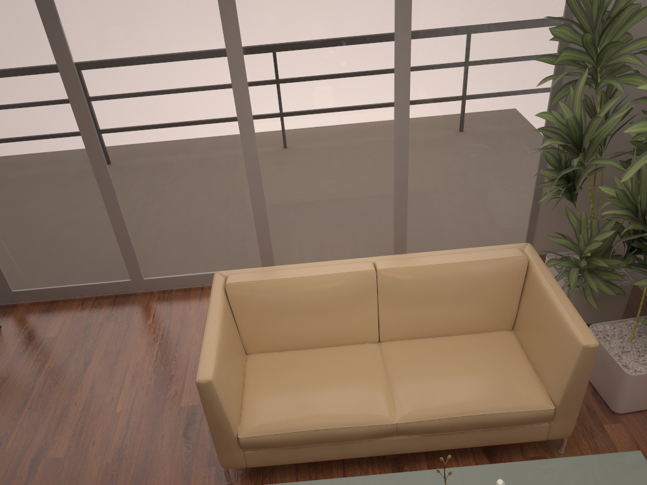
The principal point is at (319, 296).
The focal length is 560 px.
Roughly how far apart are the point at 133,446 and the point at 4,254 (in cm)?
197

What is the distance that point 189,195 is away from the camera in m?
3.92

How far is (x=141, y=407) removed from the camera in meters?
3.41

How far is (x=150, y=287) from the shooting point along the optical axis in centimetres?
436

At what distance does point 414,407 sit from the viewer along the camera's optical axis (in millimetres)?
2708

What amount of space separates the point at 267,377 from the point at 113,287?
78.0 inches

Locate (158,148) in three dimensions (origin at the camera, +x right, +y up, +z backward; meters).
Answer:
(-1.06, 0.99, -3.70)

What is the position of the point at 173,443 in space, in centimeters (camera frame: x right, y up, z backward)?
(-83, -83, -317)

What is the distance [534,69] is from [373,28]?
1065 mm

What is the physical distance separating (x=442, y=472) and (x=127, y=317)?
2.75 metres

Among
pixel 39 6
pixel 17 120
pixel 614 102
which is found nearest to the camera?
pixel 614 102

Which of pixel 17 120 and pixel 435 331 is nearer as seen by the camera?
pixel 435 331

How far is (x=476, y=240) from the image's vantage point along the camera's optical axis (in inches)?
168

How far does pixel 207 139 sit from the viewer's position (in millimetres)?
3683

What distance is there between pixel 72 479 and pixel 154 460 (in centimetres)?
44

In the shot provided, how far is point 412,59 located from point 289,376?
209 cm

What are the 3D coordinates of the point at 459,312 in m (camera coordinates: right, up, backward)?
(0.76, -0.08, -3.02)

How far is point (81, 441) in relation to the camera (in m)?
3.23

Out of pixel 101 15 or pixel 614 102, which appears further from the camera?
pixel 101 15

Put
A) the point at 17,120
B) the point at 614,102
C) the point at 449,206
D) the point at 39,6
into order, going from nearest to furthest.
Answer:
the point at 614,102 < the point at 39,6 < the point at 17,120 < the point at 449,206

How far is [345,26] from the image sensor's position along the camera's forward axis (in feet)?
10.9

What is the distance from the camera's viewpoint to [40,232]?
13.2 ft

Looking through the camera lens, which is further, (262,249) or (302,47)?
(262,249)
